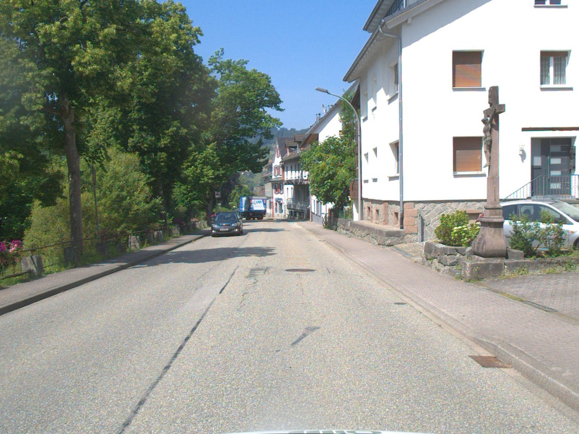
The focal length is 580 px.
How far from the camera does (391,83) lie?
77.6 ft

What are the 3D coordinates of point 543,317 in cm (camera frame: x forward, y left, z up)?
(809, -355, -134)

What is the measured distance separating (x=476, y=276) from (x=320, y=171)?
25078 millimetres

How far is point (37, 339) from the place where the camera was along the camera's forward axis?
767 cm

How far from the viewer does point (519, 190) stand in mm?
20676

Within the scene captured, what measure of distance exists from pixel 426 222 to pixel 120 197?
13.9 m

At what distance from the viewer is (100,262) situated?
18419 mm

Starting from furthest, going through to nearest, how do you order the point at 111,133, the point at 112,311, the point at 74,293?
the point at 111,133, the point at 74,293, the point at 112,311

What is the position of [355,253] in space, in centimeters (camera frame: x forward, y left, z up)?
(2046, -233, -123)

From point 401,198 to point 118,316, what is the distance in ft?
46.9

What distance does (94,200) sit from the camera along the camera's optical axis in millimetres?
24516

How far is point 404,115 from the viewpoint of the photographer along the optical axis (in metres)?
21.0

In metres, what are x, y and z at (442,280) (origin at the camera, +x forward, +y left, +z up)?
(12.40, -3.26, -1.29)

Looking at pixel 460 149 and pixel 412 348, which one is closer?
pixel 412 348

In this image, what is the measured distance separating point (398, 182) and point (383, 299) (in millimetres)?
12225

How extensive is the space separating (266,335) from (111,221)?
19.5 metres

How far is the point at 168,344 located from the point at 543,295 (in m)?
6.39

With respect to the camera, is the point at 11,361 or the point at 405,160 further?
the point at 405,160

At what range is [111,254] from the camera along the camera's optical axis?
2096 centimetres

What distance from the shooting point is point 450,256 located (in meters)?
13.4

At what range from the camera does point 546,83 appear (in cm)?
2156

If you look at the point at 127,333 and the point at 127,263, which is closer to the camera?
the point at 127,333

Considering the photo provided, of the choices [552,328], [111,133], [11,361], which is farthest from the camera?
[111,133]
